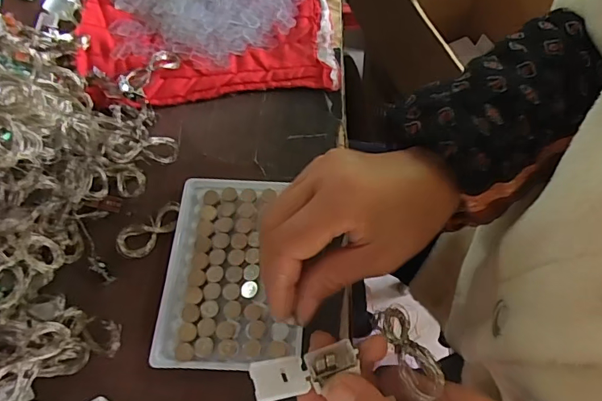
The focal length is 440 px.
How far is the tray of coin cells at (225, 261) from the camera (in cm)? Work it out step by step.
Edges: (225, 179), (225, 371)
True span ≈ 13.1 cm
Span in pixels = 371 - 179 = 192 px
Depth = focal length × true span / span in pixels = 440 × 13.1 / 192 = 30.0 cm
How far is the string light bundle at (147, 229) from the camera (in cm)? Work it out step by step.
Edges: (115, 245), (179, 208)
True span ≈ 5.3 cm
Span in pixels = √((179 - 115)² + (245 - 208)²) = 74 px
Depth = focal length × true span / span in pixels = 440 × 5.3 / 74 = 31.5 cm
